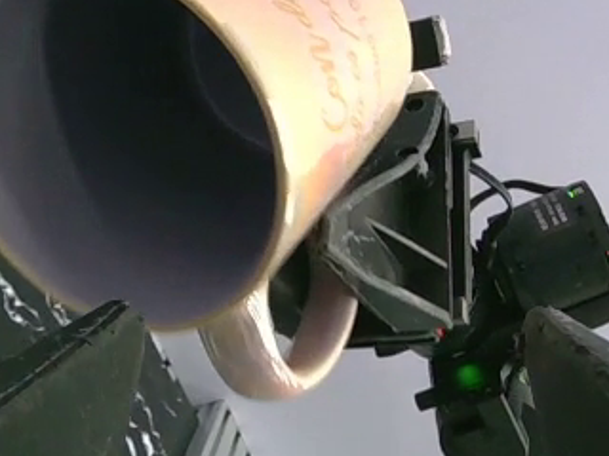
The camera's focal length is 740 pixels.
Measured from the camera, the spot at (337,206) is 8.7 inches away.
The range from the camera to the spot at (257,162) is 9.4 inches.
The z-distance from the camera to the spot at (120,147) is 8.4 inches.
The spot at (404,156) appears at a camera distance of 10.7 inches.
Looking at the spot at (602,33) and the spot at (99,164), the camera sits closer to the spot at (99,164).
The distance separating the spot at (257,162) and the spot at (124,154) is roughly 1.7 inches.
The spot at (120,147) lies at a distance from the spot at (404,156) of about 4.2 inches.
